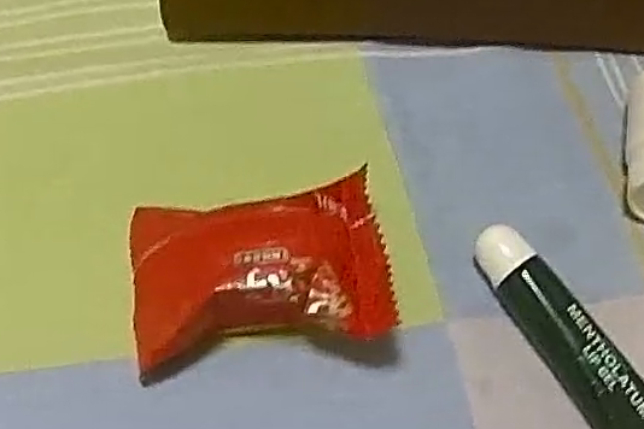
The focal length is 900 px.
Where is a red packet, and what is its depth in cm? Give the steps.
Position in the image: (288, 263)
Endpoints: (134, 294), (385, 249)
Size in the image = √((385 - 134)² + (294 - 249)²) = 255 px
Actual size ≈ 6.6 cm
Depth = focal length · actual size / size in the image = 900 · 6.6 / 255 = 23.3 cm
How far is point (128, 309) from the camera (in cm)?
24.8
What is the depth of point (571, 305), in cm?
23.2
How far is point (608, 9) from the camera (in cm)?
27.2
